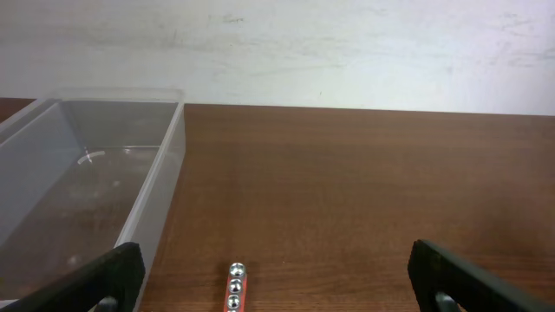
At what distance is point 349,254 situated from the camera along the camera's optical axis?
31.7 centimetres

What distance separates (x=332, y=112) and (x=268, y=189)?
291 mm

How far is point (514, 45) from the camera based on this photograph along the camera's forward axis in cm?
57.4

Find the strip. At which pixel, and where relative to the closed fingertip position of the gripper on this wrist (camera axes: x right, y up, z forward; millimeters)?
(234,286), offset (-41, -88, 167)

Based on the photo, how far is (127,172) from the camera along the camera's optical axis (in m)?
0.41

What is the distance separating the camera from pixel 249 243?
0.32m

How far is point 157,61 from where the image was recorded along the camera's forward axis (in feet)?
1.83

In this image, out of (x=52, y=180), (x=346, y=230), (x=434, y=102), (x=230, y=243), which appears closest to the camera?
(x=230, y=243)

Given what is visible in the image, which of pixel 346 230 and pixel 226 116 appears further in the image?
pixel 226 116

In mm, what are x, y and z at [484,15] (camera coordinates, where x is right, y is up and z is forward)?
(397, 274, 539)

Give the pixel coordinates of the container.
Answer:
[156, 199]

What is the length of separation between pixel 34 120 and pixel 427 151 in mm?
596

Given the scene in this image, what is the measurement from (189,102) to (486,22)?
0.62m

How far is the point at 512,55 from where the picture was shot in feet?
1.92

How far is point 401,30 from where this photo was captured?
1.797 feet

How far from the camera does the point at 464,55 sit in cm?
57.9

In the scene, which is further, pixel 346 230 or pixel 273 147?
pixel 273 147

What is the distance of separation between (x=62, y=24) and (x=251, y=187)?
1.569ft

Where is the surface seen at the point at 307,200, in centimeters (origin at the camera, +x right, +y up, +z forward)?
(3.9, -6.0, 38.5)
